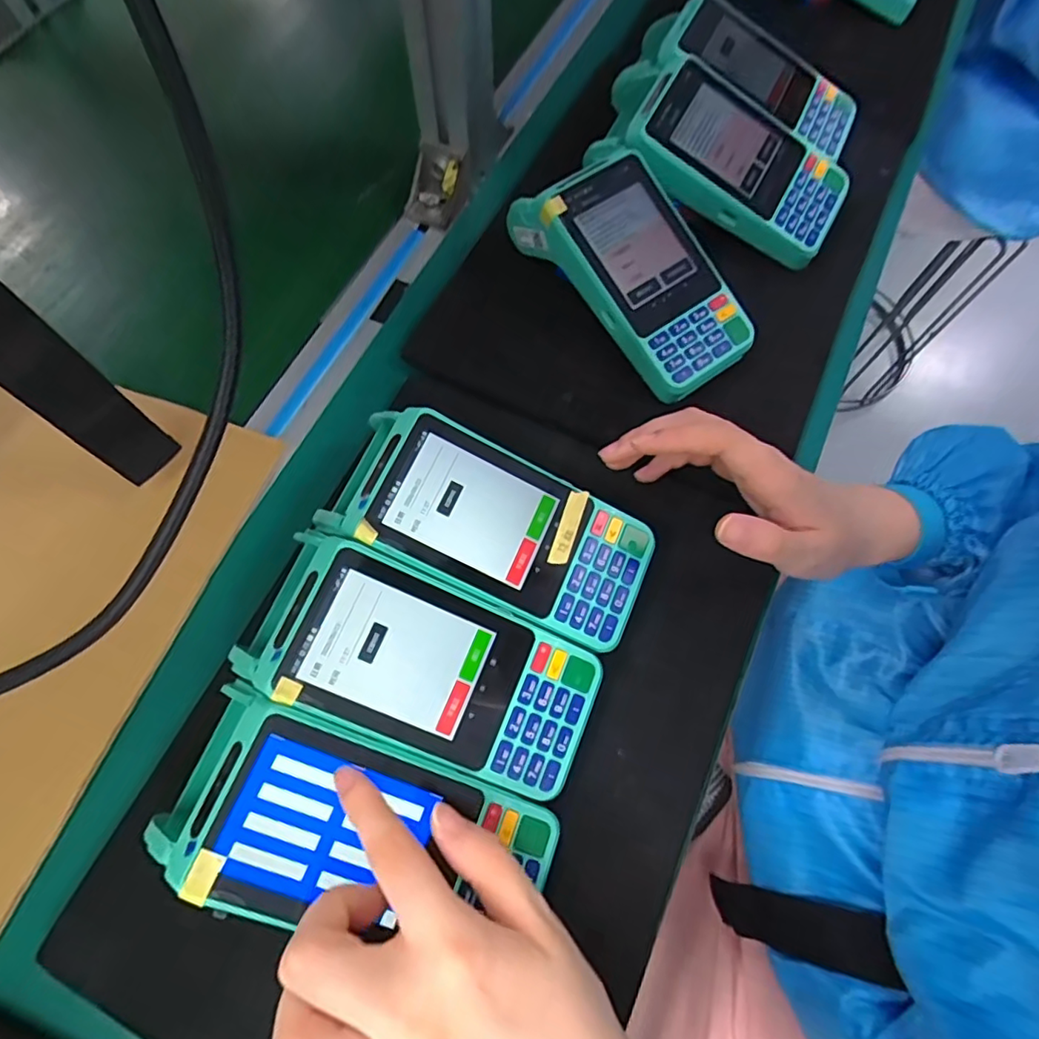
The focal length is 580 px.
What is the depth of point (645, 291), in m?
0.34
